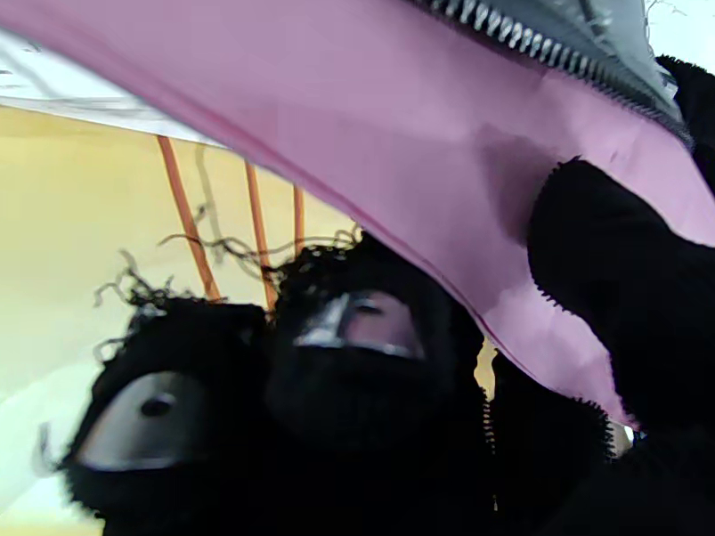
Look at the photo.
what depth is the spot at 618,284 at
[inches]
around 2.8 in
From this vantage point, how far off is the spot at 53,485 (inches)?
around 14.5 in
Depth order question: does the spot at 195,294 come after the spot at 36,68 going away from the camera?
yes
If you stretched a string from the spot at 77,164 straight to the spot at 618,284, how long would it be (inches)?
around 18.8 in
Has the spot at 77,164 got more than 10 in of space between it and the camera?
yes
